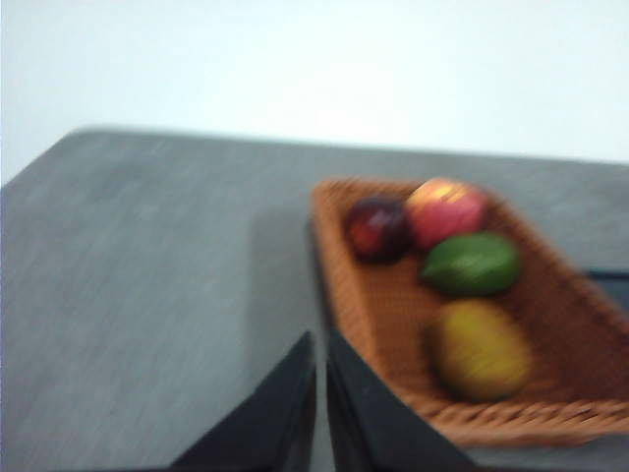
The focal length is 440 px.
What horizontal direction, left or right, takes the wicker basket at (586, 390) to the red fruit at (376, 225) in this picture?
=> Left
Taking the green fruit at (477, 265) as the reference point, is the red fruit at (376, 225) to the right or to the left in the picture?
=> Left
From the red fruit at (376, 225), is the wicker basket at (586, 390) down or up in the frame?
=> Down
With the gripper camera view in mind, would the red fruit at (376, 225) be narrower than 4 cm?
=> No
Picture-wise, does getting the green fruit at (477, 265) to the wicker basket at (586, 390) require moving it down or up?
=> Down
